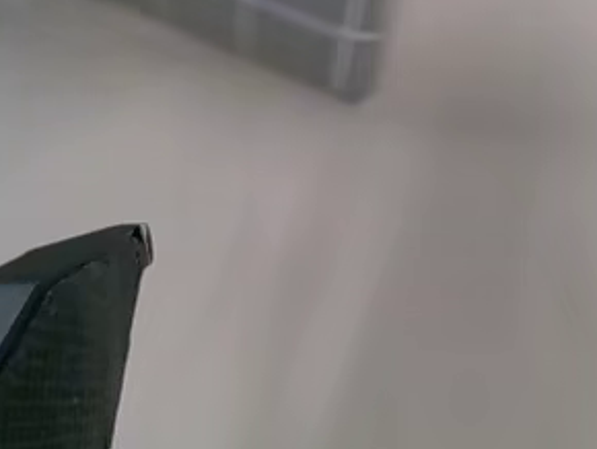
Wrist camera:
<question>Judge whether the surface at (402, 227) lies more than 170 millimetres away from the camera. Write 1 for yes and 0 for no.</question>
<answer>1</answer>
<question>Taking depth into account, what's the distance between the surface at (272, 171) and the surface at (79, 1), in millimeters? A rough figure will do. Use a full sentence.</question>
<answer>The surface at (79, 1) lies at a distance from the surface at (272, 171) of about 162 millimetres.</answer>
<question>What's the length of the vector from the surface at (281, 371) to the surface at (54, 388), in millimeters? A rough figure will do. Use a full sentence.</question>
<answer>Going straight from the surface at (281, 371) to the surface at (54, 388) covers 155 millimetres.</answer>
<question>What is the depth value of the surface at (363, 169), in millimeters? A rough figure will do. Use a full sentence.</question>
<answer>The camera is separated from the surface at (363, 169) by 289 millimetres.</answer>
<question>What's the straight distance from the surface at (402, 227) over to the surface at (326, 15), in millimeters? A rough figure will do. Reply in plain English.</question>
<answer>Straight-line distance, the surface at (402, 227) to the surface at (326, 15): 88 millimetres.</answer>
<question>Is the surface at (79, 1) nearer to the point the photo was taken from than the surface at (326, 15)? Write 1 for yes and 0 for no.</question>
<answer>0</answer>
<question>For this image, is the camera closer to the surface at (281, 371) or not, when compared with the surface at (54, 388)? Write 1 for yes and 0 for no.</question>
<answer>0</answer>
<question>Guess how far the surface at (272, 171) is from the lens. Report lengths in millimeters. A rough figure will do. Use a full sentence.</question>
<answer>From where the picture was taken, the surface at (272, 171) is about 294 millimetres away.</answer>
